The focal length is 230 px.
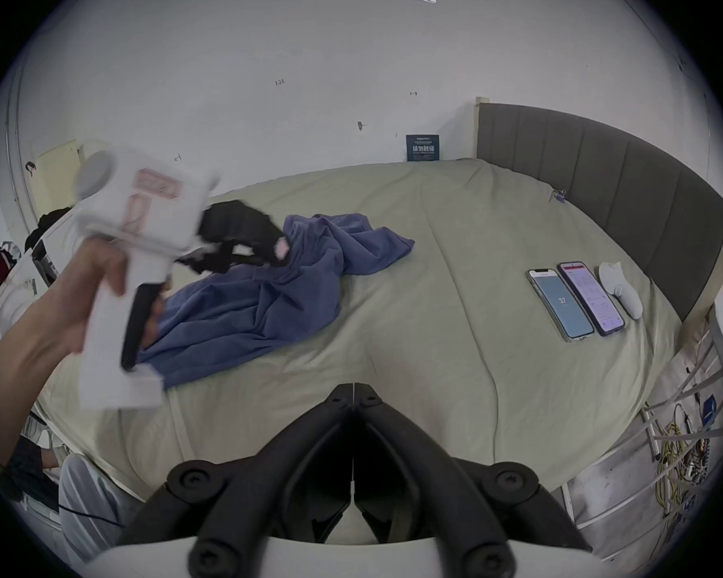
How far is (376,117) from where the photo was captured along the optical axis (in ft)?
2.930

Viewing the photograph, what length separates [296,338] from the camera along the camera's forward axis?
0.876 ft

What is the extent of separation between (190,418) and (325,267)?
0.259 m

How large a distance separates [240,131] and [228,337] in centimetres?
109.2

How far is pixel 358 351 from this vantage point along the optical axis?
260 mm

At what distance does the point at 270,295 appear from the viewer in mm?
284

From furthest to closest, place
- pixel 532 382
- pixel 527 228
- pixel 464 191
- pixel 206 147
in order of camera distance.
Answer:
pixel 206 147
pixel 464 191
pixel 527 228
pixel 532 382

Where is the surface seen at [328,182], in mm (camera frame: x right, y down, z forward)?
(-112, -370, 737)

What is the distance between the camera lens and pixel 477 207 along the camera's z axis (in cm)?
49.1

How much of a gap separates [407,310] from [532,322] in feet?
0.597

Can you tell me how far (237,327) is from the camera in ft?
0.871

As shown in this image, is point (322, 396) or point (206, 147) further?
point (206, 147)

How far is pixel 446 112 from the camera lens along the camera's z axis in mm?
880

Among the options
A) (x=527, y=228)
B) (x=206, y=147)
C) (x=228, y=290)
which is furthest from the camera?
(x=206, y=147)

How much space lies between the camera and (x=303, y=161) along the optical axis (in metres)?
1.000

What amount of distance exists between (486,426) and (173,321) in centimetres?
41.8

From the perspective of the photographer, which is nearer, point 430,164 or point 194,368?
point 194,368

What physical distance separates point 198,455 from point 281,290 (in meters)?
0.225

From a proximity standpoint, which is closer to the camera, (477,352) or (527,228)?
(477,352)

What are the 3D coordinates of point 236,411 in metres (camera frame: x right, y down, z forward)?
(-0.138, 0.137, 0.207)

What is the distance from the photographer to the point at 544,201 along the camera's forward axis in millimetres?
485

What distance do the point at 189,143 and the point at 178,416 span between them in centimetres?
128.4

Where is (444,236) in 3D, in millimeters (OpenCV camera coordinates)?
(159, -101, 415)
